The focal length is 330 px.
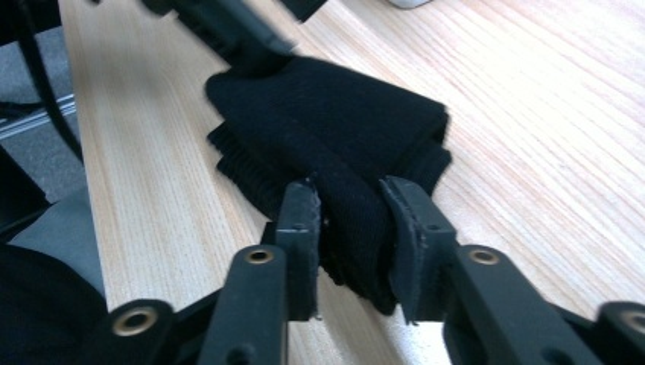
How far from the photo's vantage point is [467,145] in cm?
15.2

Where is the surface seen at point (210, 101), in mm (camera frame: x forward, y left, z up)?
(129, 44, 32)

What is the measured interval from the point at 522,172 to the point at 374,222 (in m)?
0.095

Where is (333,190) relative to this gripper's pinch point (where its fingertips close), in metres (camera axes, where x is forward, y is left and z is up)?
(-0.024, 0.006, 0.004)

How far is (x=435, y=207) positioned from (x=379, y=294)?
2.9 cm

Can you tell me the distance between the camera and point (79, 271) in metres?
0.225

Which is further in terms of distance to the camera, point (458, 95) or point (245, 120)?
point (458, 95)

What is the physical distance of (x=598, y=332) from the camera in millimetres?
57

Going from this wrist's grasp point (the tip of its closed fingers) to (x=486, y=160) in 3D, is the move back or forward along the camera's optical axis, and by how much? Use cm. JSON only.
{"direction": "forward", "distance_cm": 3.4}

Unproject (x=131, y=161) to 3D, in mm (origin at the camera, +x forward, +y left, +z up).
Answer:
(159, 92, 10)

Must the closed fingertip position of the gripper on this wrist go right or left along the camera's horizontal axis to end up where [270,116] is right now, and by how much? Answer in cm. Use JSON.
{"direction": "left", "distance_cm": 2.6}

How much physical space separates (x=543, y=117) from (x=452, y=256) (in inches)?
5.00

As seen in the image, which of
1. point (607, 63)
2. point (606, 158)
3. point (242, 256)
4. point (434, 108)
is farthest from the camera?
point (607, 63)

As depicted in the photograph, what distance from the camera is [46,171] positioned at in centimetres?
96.8

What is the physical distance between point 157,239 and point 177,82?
0.317 feet

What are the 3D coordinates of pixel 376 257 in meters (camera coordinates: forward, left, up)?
(0.084, -0.014, -0.019)

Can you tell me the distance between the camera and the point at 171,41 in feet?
0.687

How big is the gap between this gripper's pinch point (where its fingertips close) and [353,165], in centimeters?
2.2

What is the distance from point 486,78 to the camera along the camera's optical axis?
174 millimetres

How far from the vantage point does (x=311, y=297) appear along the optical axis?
0.074 m

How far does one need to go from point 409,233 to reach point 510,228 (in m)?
0.077

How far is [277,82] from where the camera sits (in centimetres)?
11.9

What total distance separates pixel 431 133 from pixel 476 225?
0.170ft

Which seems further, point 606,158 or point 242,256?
point 606,158

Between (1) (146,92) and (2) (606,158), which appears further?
(1) (146,92)

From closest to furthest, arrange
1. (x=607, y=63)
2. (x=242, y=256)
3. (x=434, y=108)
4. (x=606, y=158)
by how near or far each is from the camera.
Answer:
(x=242, y=256), (x=434, y=108), (x=606, y=158), (x=607, y=63)

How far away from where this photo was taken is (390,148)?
0.315ft
